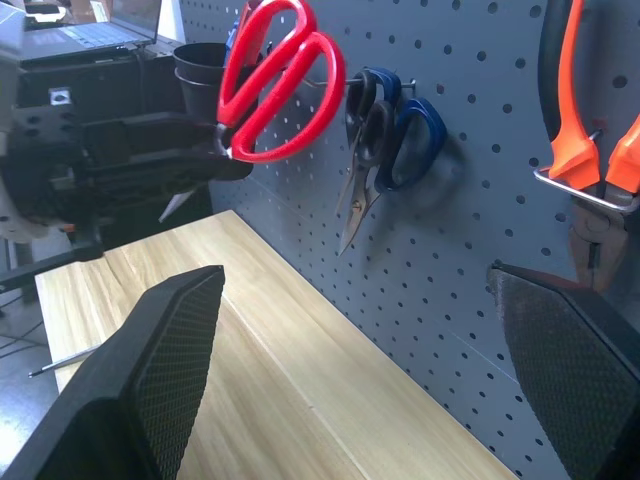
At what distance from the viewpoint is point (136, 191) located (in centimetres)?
21.7

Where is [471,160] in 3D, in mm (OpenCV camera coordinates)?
(98, -50, 248)

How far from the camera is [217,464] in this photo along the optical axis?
12.51 inches

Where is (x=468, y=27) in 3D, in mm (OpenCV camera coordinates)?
(86, -120, 220)

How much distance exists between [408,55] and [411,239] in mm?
135

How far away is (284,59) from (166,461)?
187mm

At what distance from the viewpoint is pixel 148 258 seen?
1.778 ft

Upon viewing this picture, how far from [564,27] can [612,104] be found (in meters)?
0.041

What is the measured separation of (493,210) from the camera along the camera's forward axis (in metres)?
0.247

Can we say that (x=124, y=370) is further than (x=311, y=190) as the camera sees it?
No

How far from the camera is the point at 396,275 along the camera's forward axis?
34.6 cm

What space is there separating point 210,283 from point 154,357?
2.9cm

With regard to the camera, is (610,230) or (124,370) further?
(610,230)

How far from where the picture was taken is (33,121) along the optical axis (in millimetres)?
196

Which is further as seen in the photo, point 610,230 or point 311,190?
point 311,190

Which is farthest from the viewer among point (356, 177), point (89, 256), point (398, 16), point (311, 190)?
point (311, 190)

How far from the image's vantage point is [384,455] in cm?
32.4

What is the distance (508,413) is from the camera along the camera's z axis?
0.970 ft

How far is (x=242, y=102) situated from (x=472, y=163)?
145 millimetres

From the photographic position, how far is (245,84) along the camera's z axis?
21.4 centimetres

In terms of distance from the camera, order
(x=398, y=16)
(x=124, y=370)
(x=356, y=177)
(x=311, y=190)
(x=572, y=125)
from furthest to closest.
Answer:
(x=311, y=190)
(x=356, y=177)
(x=398, y=16)
(x=572, y=125)
(x=124, y=370)

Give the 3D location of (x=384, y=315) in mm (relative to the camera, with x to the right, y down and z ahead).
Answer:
(67, 74, 382)

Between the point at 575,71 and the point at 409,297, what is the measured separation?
0.682ft
